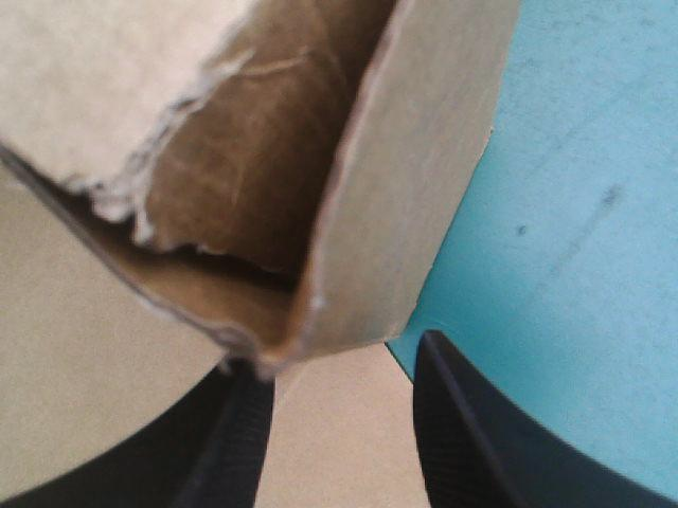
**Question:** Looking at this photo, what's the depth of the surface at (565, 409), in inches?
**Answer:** 8.6 inches.

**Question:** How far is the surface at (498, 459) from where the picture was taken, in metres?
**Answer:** 0.071 metres.

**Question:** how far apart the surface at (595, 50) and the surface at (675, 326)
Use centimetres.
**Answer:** 12.1 centimetres.

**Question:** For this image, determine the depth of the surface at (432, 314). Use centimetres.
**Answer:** 23.6 centimetres.

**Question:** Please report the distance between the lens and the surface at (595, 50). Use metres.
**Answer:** 0.229 metres.

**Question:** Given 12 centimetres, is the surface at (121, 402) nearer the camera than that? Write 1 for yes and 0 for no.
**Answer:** 0

